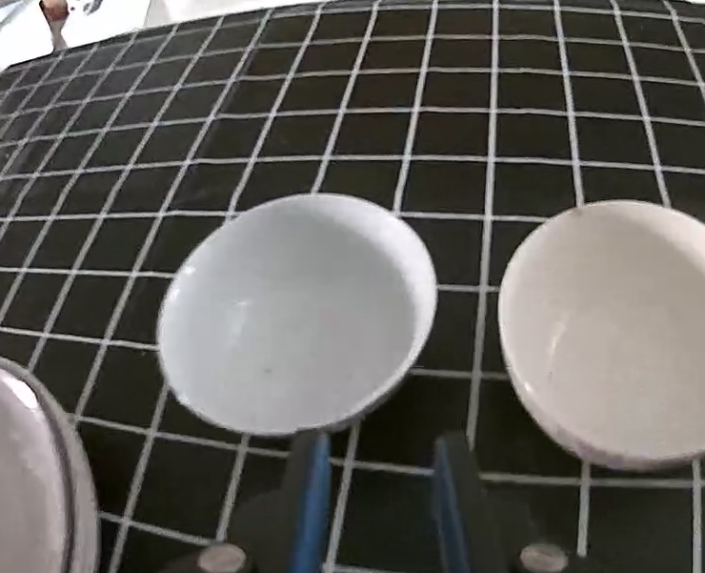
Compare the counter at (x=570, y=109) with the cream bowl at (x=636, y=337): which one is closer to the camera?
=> The cream bowl.
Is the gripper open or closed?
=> The gripper is open, with a gap between its fingers.
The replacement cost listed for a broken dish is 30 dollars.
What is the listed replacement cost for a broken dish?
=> 30 dollars
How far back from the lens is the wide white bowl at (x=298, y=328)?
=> 26.9 centimetres.
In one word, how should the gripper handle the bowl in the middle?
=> Gently
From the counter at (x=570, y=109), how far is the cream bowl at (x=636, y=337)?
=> 18.6 centimetres.
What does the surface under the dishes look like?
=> It is a black surface with a grid of pale lines.
